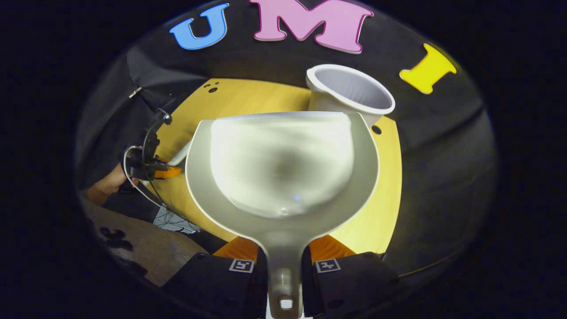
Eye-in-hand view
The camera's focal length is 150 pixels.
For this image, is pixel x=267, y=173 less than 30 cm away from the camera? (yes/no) Yes
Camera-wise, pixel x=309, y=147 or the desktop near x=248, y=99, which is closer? Pixel x=309, y=147
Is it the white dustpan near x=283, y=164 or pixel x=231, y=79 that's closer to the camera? The white dustpan near x=283, y=164
